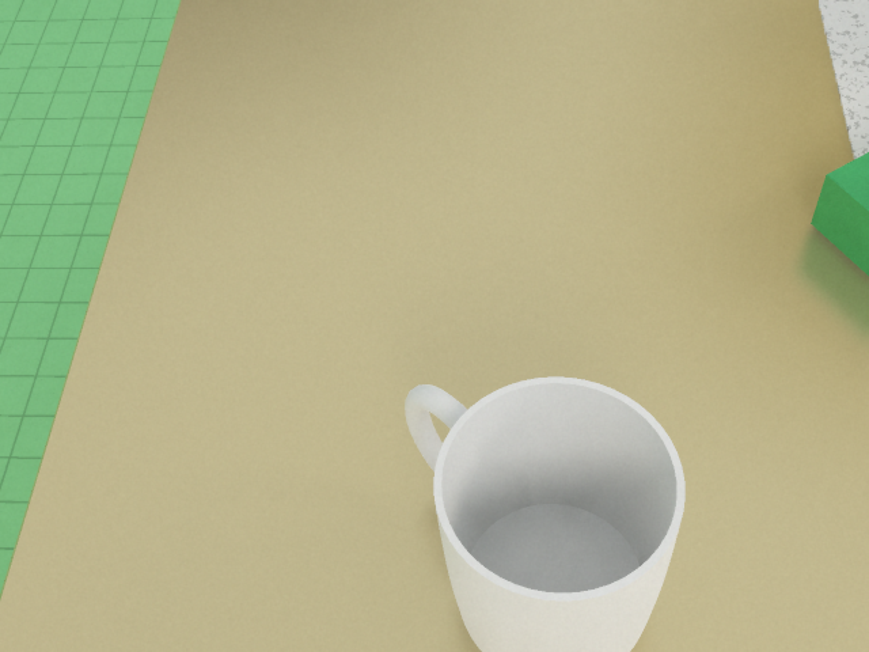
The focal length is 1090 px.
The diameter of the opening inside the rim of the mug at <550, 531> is 8.0 cm.
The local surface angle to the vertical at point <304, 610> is 90°.
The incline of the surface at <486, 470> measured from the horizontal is 88°.
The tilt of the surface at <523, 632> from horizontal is 89°.
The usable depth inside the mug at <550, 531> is 9.1 cm.
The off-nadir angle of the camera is 36°.
